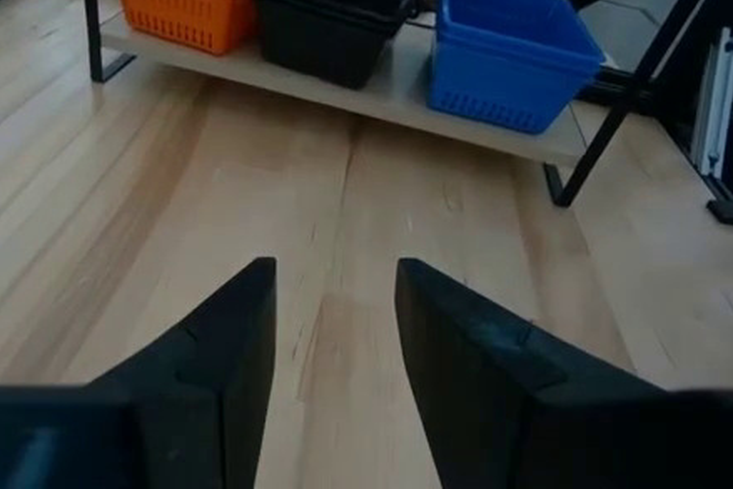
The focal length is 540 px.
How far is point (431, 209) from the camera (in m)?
0.40
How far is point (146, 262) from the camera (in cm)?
31.4
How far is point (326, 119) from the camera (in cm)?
47.9
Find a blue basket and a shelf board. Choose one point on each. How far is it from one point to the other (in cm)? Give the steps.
Blue basket: at (516, 52), depth: about 37.6 cm
Shelf board: at (389, 99), depth: about 43.1 cm
Offset in the image plane: about 8.3 cm
Depth offset = 43.1 - 37.6 = 5.5 cm
Straight-line distance = sqrt(offset in the image plane^2 + depth offset^2) = sqrt(8.3^2 + 5.5^2) = 10.0 cm
